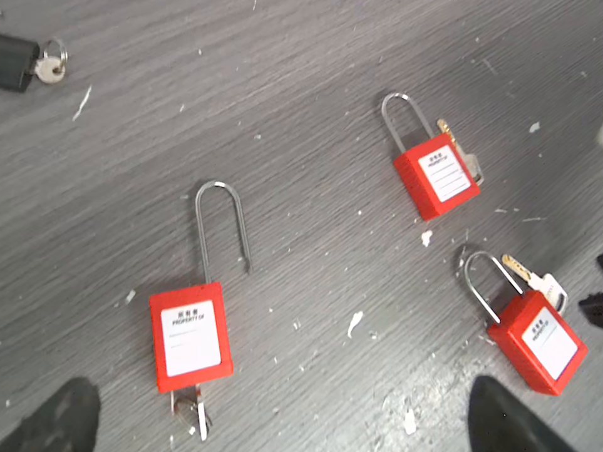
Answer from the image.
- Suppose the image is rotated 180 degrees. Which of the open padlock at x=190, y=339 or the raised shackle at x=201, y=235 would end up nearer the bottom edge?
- the raised shackle
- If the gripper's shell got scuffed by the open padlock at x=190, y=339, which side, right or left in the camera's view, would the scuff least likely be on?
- right
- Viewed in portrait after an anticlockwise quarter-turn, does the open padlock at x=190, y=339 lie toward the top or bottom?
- bottom
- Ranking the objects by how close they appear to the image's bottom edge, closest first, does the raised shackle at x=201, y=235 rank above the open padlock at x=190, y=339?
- no
